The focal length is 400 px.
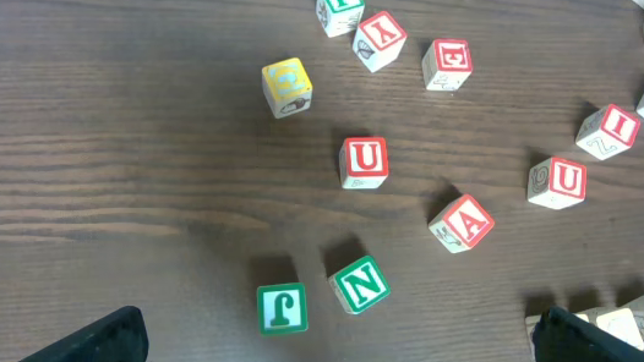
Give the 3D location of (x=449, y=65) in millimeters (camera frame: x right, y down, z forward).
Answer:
(104, -93, 319)

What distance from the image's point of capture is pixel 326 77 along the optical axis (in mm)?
338

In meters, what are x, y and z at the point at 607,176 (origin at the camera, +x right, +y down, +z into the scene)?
(0.252, -0.004, 0.338)

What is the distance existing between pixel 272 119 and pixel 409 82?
0.12m

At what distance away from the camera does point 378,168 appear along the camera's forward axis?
28.5cm

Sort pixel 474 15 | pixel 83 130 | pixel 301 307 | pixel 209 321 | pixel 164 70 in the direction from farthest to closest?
pixel 474 15 > pixel 164 70 > pixel 83 130 > pixel 209 321 > pixel 301 307

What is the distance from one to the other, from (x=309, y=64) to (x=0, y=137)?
0.24m

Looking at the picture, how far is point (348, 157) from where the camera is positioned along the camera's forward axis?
286 millimetres

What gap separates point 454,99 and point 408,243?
137mm

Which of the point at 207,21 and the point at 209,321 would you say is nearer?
the point at 209,321

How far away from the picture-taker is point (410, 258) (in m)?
0.30

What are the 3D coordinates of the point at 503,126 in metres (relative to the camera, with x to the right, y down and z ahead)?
(0.159, -0.048, 0.342)

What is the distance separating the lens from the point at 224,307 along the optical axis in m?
0.28

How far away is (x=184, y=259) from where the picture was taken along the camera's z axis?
283mm

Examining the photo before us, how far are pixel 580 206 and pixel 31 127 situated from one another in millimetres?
439

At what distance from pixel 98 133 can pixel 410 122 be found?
0.24m

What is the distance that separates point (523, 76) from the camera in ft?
1.18

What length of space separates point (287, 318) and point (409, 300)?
0.10 m

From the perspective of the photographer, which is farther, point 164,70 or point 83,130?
point 164,70

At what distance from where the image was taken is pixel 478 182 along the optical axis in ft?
1.06

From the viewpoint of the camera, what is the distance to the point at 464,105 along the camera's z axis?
344 millimetres

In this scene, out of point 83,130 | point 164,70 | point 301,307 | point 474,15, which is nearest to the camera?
point 301,307
